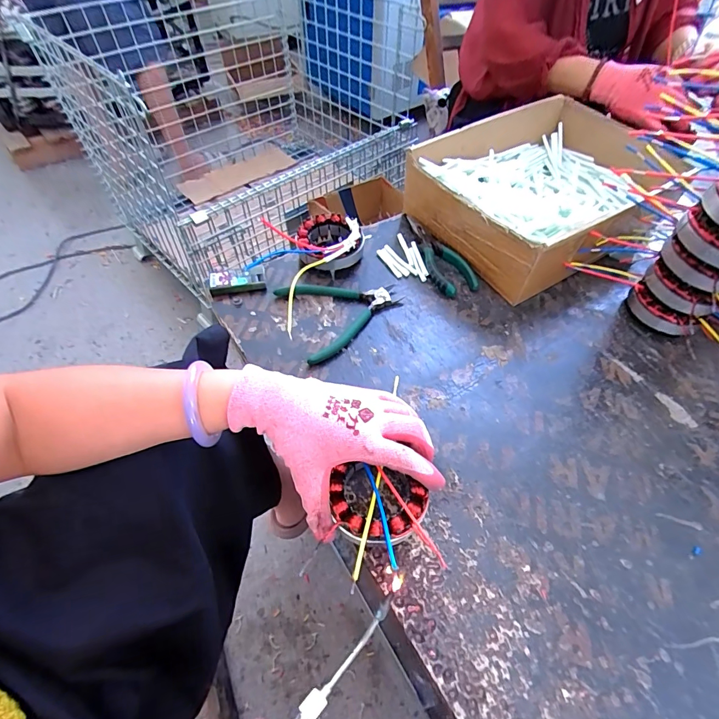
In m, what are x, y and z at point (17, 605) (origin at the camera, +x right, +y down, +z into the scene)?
(-0.263, 0.191, 0.304)

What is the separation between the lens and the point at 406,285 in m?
0.516

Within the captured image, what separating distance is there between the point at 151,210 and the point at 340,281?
0.960 metres

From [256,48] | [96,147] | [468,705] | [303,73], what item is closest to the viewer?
[468,705]

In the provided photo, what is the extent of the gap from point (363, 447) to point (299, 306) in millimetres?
242

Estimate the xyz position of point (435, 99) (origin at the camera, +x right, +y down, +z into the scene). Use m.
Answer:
(0.190, -0.642, 1.040)

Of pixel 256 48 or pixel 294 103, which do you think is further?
pixel 294 103

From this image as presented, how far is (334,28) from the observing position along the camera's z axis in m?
1.244

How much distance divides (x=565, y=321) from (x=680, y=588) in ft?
0.968

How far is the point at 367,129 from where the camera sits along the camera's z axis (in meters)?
1.469

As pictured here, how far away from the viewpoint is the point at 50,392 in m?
0.300

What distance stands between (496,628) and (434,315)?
1.063 feet

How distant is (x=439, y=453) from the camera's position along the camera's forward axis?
0.377 m

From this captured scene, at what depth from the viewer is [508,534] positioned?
1.089ft

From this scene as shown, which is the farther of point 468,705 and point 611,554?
point 611,554

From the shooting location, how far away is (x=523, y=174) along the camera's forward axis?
61.1cm

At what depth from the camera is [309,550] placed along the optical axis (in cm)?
83.2

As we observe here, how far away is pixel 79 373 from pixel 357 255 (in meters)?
0.328

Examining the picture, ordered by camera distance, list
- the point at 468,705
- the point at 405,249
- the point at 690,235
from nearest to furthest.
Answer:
the point at 468,705 → the point at 690,235 → the point at 405,249

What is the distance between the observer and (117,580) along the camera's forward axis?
0.333m

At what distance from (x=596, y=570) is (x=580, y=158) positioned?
0.615 meters

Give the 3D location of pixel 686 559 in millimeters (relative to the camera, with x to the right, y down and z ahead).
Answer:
(277, 170, 320)

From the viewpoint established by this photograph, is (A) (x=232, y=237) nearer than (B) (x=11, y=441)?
No
